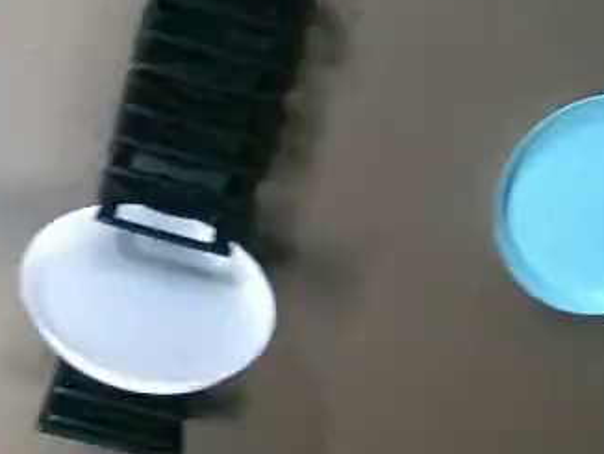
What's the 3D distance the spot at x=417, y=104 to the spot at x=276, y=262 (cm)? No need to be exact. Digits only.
17
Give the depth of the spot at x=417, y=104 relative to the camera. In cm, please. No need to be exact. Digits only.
61
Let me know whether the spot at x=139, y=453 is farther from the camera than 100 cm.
No.
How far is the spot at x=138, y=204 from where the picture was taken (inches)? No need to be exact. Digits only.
22
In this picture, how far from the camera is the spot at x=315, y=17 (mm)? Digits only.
578
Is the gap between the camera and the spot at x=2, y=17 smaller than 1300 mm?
Yes.
